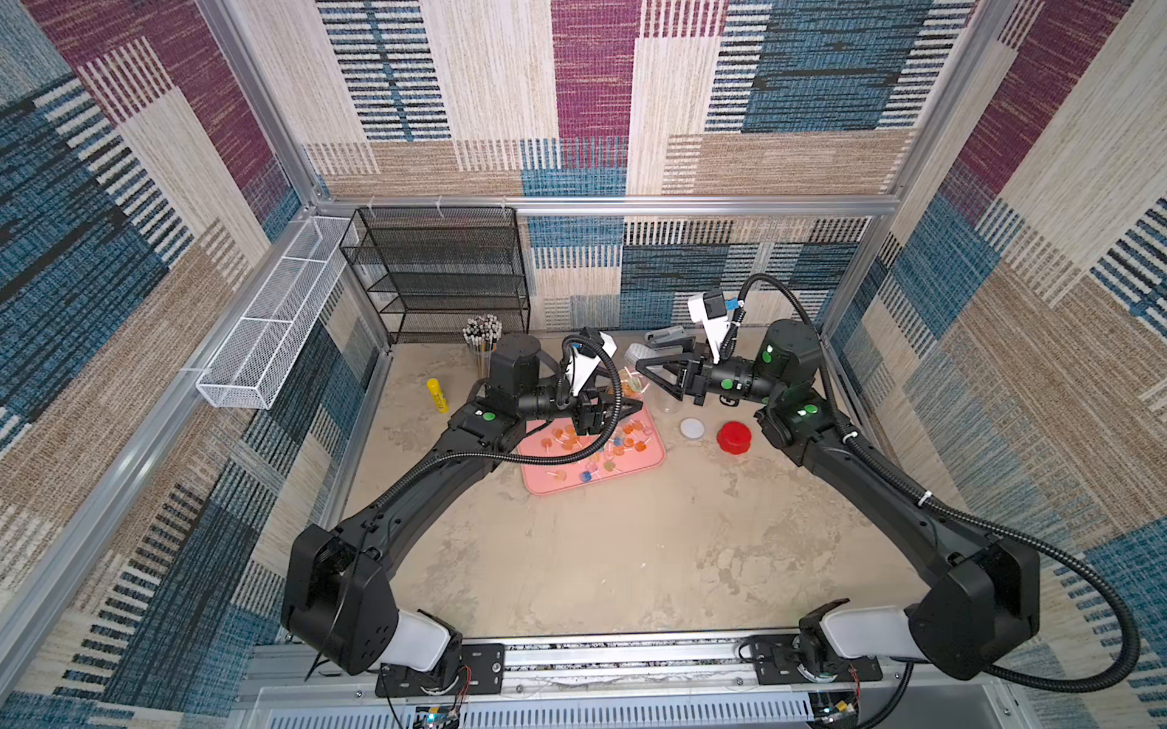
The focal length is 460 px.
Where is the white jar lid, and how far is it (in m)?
(692, 427), 1.037 m
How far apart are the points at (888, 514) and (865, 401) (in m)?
0.735
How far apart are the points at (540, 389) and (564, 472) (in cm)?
37.2
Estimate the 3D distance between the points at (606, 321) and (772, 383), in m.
0.689
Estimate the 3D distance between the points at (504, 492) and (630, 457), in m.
0.273
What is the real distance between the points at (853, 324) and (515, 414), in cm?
95.6
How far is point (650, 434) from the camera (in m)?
1.038
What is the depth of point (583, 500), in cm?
94.5
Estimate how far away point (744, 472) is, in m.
0.976
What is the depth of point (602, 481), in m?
0.957
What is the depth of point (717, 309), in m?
0.602
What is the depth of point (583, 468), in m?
0.981
